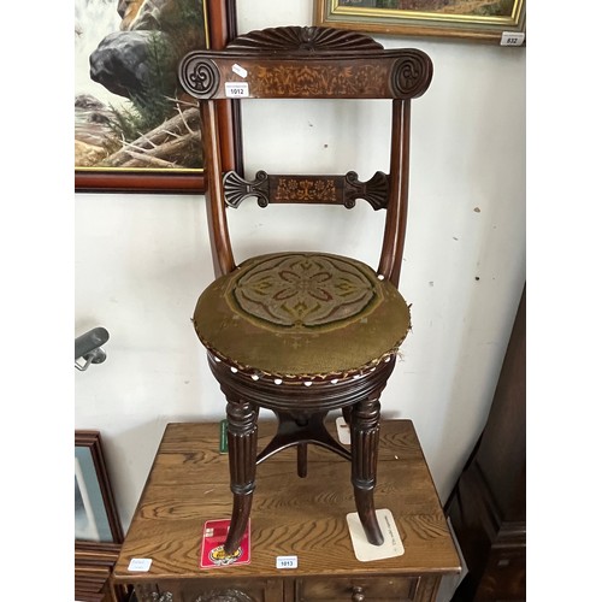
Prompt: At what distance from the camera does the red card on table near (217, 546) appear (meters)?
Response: Around 1.368m

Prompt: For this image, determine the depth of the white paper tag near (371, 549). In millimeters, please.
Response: Around 1353mm

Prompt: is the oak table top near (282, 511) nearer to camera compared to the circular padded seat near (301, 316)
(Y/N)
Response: N

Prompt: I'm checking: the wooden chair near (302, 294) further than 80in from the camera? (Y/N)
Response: N

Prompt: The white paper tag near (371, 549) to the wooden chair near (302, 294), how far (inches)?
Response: Around 18.0in

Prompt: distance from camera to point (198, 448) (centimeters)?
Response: Around 158.4cm

